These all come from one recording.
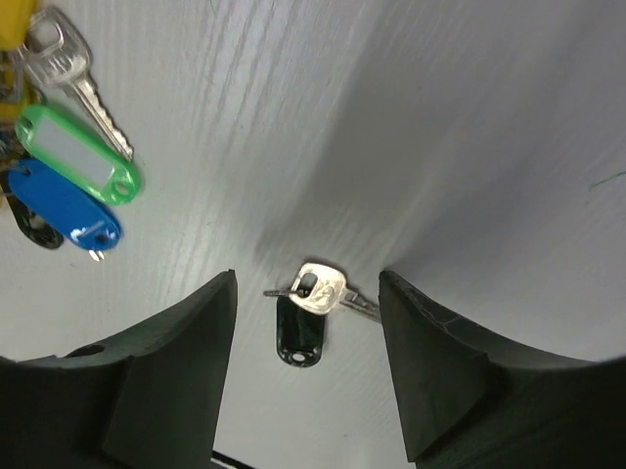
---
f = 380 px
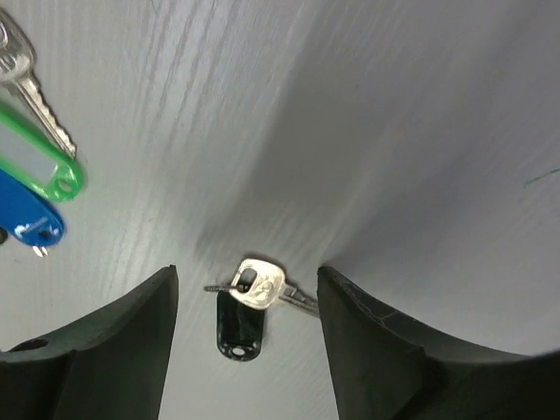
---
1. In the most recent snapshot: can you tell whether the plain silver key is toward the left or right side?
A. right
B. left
B
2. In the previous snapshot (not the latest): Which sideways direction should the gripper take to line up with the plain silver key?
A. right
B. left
B
